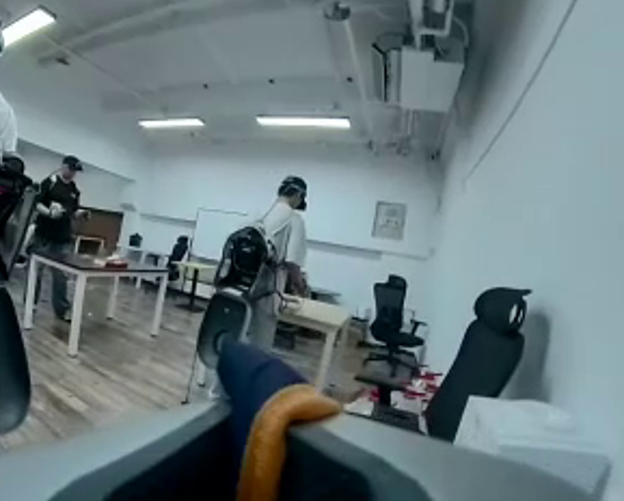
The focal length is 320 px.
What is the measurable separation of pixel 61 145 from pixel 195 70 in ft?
8.354

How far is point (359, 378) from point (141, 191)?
18.508ft

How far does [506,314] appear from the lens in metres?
1.073

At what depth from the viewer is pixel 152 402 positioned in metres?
1.824

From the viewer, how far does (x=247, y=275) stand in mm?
1835

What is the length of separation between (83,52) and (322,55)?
3.177 m

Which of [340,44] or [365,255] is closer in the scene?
[340,44]

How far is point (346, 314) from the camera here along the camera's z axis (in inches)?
107.07

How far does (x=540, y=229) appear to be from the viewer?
1259 mm

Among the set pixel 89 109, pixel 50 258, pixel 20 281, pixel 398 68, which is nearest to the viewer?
pixel 50 258

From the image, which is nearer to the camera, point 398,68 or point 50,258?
point 50,258

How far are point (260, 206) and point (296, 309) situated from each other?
10.912ft

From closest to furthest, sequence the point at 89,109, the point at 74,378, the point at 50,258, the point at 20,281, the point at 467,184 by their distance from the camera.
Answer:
the point at 74,378 → the point at 50,258 → the point at 467,184 → the point at 20,281 → the point at 89,109

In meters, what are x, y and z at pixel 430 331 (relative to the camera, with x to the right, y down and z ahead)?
(1.422, 0.951, 3.793)

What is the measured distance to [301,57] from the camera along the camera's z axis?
3.460 meters

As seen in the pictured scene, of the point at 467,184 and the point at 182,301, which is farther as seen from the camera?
the point at 182,301

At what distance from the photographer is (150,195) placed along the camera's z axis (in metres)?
5.696

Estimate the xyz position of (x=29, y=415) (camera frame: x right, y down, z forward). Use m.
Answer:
(-1.450, 0.918, 1.191)

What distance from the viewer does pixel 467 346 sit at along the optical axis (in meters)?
1.330

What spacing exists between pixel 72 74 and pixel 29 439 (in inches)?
209.46

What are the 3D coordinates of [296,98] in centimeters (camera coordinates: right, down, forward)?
(-16.2, -218.8, 438.5)

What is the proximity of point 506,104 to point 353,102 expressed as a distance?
2.797m

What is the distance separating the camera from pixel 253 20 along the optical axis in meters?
2.884
